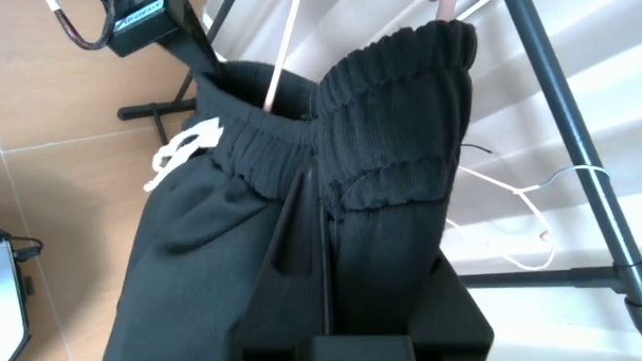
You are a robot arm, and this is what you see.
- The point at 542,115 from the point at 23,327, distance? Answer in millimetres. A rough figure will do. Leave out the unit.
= 1179
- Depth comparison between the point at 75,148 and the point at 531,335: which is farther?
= point at 75,148
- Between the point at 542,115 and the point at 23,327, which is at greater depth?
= point at 23,327
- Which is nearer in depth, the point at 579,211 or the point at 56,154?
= point at 579,211
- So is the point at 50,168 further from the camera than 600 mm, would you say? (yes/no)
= yes
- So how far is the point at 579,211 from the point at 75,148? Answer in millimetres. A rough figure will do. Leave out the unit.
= 1400
